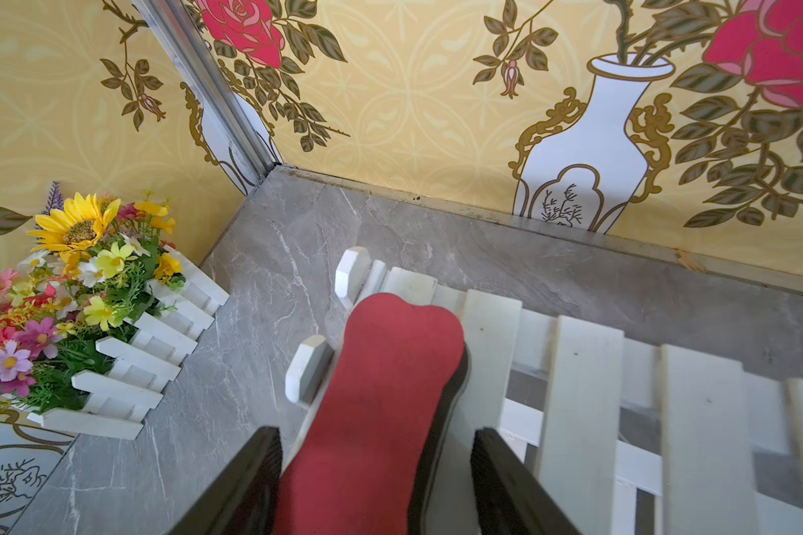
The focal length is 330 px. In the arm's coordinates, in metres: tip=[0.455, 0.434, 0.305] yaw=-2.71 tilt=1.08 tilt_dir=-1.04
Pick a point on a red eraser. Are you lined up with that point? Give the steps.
Red eraser: pixel (388, 367)
Where the gripper would land if lowered straight down: (372, 445)
Gap right in the image ~ 0.006 m
Gap up in the image ~ 0.018 m
Image right, in the arm's axes = (cos(yaw), sin(yaw)) = (cos(-2.71), sin(-2.71)) = (-0.908, -0.418)
Image up, in the arm's axes = (-sin(yaw), cos(yaw)) = (0.418, -0.908)
Move = gap right * image right + gap up * image up = 0.006 * (-0.908, -0.418) + 0.018 * (0.418, -0.908) = (0.002, -0.019) m
Target = tip + move = (0.455, 0.434) + (0.002, -0.019) = (0.457, 0.415) m
Distance to move = sqrt(0.002**2 + (-0.019)**2) = 0.019 m
Lined up (within 0.02 m)? 0.019 < 0.02, so yes
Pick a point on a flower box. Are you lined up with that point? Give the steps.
Flower box: pixel (94, 316)
Where the gripper would land if lowered straight down: (372, 445)
Gap right in the image ~ -0.298 m
Gap up in the image ~ 0.124 m
Image right, in the arm's axes = (cos(yaw), sin(yaw)) = (cos(-2.71), sin(-2.71)) = (-0.908, -0.418)
Image up, in the arm's axes = (-sin(yaw), cos(yaw)) = (0.418, -0.908)
Move = gap right * image right + gap up * image up = -0.298 * (-0.908, -0.418) + 0.124 * (0.418, -0.908) = (0.322, 0.012) m
Target = tip + move = (0.455, 0.434) + (0.322, 0.012) = (0.777, 0.446) m
Distance to move = sqrt(0.322**2 + 0.012**2) = 0.322 m
Lined up (within 0.02 m)? 0.322 >= 0.02, so no
